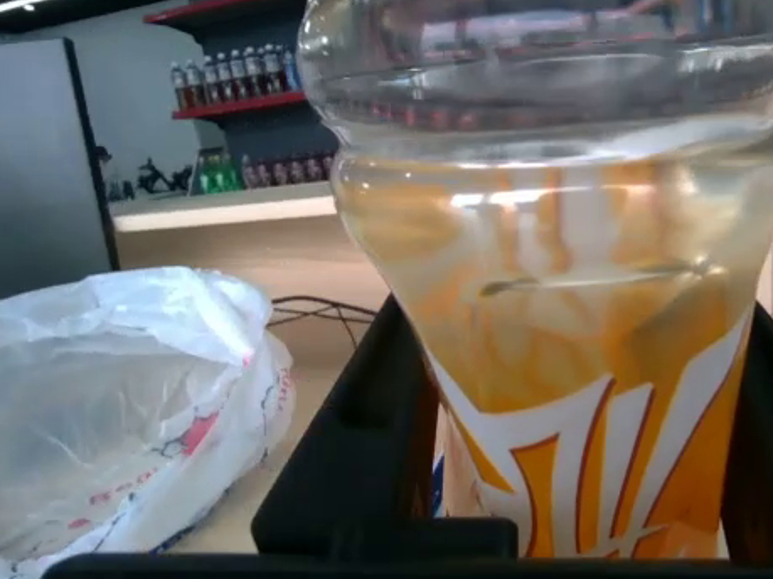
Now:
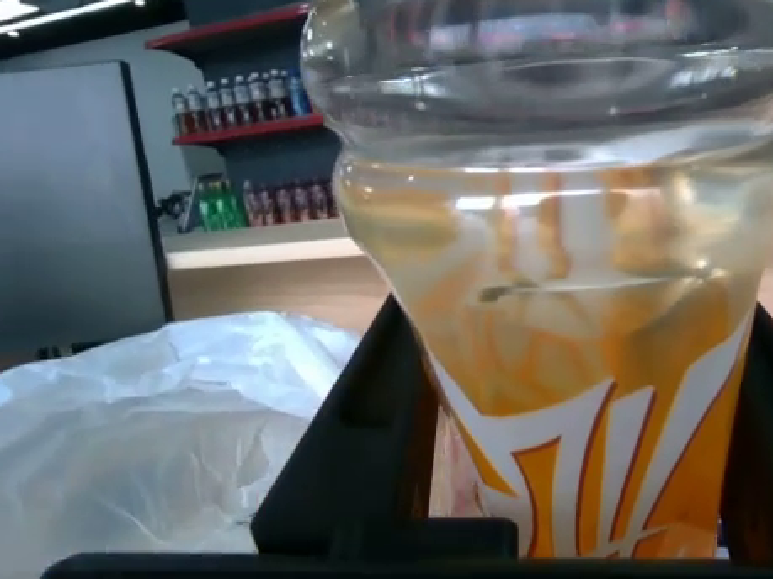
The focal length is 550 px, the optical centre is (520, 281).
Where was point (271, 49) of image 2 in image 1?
[266, 24]
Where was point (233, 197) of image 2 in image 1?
[232, 171]
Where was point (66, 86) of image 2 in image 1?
[19, 61]
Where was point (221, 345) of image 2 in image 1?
[139, 295]
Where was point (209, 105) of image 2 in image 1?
[207, 79]
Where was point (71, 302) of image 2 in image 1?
[32, 260]
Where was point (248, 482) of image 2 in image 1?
[168, 416]
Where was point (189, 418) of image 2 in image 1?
[113, 359]
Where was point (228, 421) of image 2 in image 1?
[150, 364]
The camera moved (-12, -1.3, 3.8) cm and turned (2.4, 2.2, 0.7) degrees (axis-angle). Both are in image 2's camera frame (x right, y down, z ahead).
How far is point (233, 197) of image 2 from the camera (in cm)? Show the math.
In image 1: (232, 171)
Lens distortion: small
With the camera's turn undone = (232, 171) rotated by (-2.4, -2.2, -0.7) degrees = (206, 196)
Shift in x = 206 − 233 = -27 px
Pixels from centre = 206 − 520 = -314 px
Depth = (focal length × move right − pixels from centre × move ahead) ÷ shift = (550 × (-12) − (-314) × 3.8) ÷ (-27) = (-6600 − (-1193.2)) ÷ (-27) = -5406.8 ÷ (-27) = 200.3 cm
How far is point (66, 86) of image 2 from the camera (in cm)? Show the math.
In image 1: (19, 61)
Lens distortion: small
With the camera's turn undone = (19, 61) rotated by (-2.4, -2.2, -0.7) degrees = (-15, 86)
Shift in x = -15 − 66 = -81 px
Pixels from centre = -15 − 520 = -535 px
Depth = (focal length × move right − pixels from centre × move ahead) ÷ shift = (550 × (-12) − (-535) × 3.8) ÷ (-81) = (-6600 − (-2033)) ÷ (-81) = -4567 ÷ (-81) = 56.4 cm
